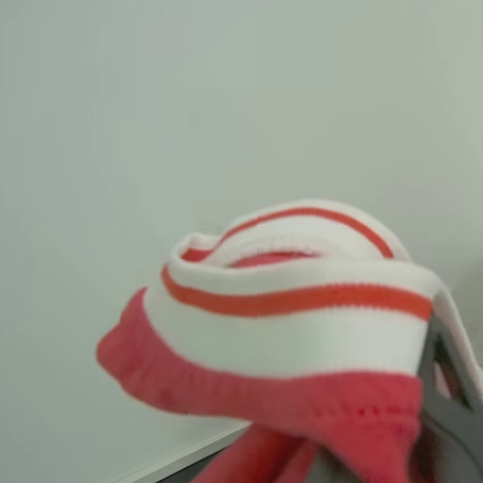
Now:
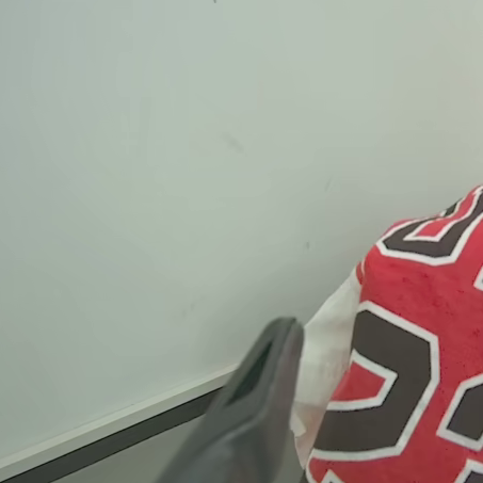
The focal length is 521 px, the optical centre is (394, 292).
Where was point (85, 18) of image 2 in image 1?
[81, 126]
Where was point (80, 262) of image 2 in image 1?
[78, 344]
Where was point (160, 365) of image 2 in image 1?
[155, 435]
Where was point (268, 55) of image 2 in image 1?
[249, 143]
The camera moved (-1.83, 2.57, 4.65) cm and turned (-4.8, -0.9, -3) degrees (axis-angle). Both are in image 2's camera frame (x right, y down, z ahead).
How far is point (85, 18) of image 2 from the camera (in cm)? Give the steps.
Match in image 1: (81, 126)
Lens distortion: too large to triangulate
Depth ~ 50.7 cm
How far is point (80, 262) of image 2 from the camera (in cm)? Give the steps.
Match in image 1: (78, 344)
Lens distortion: too large to triangulate
Depth ~ 61.0 cm
